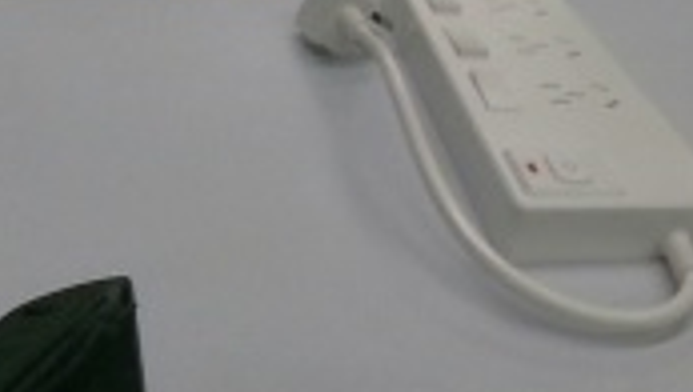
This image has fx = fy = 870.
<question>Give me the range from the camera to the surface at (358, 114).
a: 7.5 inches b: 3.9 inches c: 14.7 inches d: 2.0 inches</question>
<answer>c</answer>
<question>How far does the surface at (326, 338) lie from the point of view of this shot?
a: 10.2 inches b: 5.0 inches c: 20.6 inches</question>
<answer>a</answer>
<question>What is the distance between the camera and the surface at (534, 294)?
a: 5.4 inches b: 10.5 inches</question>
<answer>b</answer>
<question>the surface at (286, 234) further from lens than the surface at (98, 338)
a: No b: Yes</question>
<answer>b</answer>
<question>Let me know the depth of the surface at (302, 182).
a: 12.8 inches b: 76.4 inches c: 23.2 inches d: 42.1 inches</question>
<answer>a</answer>
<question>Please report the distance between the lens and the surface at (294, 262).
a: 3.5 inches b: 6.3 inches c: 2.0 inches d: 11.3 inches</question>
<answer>d</answer>
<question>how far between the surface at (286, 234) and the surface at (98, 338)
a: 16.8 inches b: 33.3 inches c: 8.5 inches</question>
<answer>c</answer>
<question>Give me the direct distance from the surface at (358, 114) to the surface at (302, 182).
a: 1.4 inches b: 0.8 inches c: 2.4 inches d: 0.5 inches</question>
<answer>c</answer>
